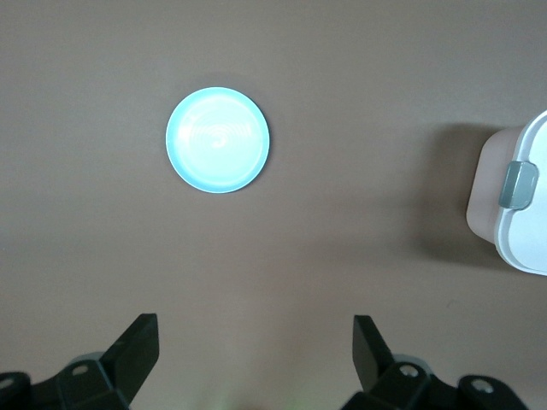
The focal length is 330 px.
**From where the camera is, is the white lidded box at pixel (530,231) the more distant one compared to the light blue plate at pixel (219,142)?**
No

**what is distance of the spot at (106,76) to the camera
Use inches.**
About 23.3 in

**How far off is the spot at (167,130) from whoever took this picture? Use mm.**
About 585 mm

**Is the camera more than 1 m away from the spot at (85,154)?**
No

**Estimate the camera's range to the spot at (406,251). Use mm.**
About 624 mm

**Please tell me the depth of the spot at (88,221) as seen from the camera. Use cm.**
About 63.5 cm

